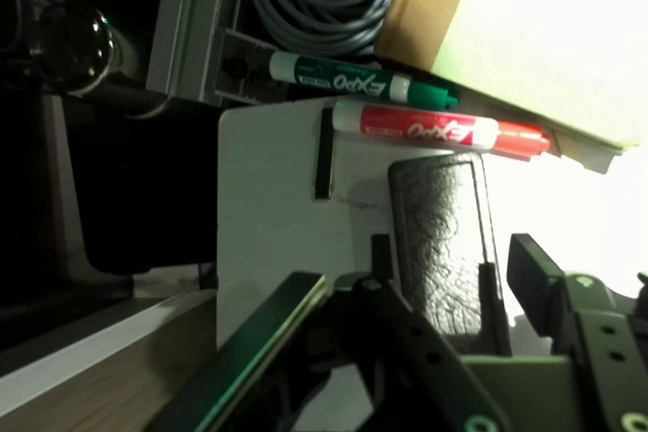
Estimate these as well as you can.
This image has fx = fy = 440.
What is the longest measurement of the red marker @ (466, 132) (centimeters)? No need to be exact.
12 centimeters
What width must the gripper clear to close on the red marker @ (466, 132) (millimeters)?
16 millimeters
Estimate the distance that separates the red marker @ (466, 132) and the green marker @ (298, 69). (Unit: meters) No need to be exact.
0.11 meters
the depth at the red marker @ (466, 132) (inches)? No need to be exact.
9 inches
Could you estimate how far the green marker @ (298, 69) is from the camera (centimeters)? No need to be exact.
27 centimeters
